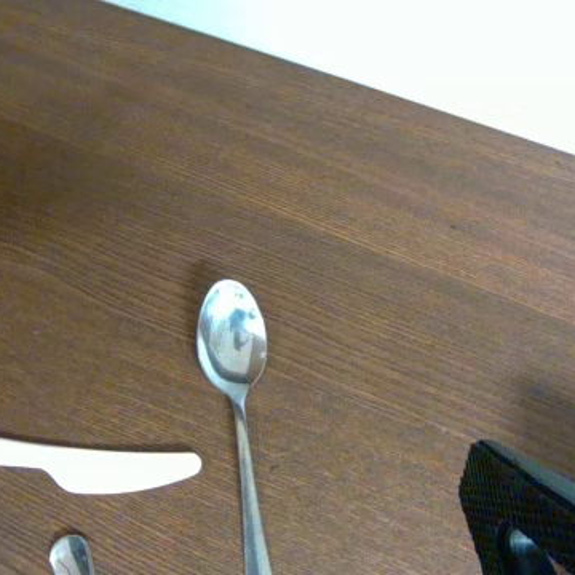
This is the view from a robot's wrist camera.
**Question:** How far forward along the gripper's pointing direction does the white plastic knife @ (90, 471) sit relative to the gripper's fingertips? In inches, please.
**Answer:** 5 in.

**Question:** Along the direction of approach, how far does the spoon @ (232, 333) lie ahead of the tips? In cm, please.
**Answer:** 18 cm.

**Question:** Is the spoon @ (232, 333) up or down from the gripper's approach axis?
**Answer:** Down.

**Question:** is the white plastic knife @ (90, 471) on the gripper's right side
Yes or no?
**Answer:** No.

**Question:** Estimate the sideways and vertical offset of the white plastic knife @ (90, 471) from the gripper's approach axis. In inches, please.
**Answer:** 3 in left; 5 in down.

